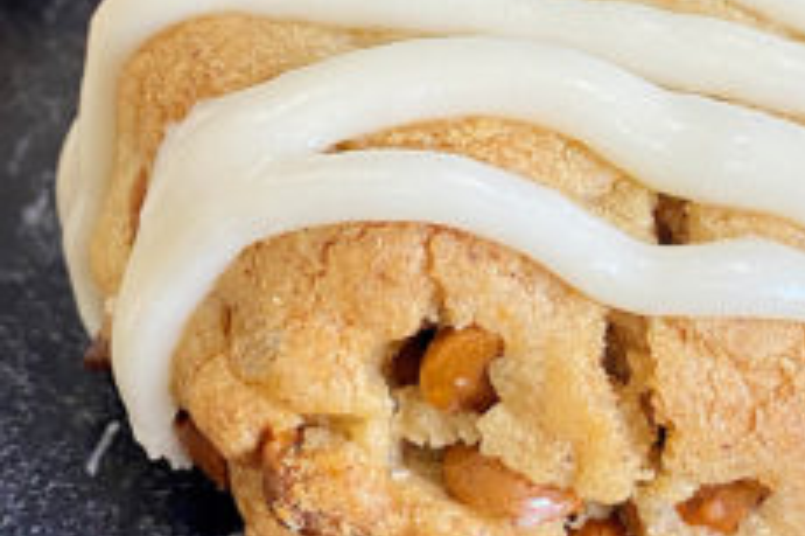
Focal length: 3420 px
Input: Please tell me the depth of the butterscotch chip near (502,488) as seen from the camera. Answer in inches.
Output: ~11.2 in
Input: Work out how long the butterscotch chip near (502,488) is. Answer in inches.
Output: ~0.4 in
